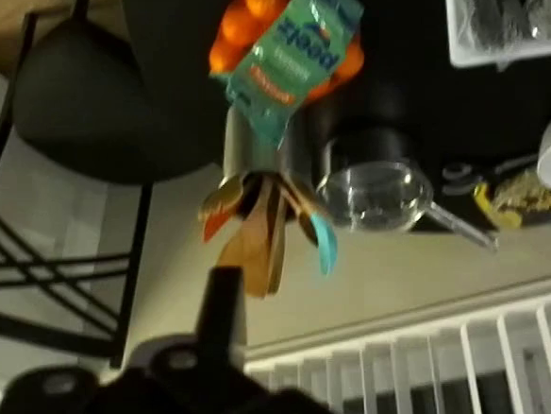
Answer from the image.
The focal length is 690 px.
estimated depth of the surface at (178, 393)	10.7 cm
distance camera to the surface at (230, 378)	11.2 cm
range to the surface at (211, 284)	14.5 cm
estimated 3D distance, the surface at (211, 284) to the surface at (185, 356)	3.0 cm
the surface at (134, 380) z distance from camera	11.7 cm
the surface at (154, 362) depth from viewpoint	11.5 cm
distance from the surface at (154, 362) to the surface at (210, 385)	1.2 cm
the surface at (230, 378) ↔ the surface at (134, 380) distance	1.7 cm
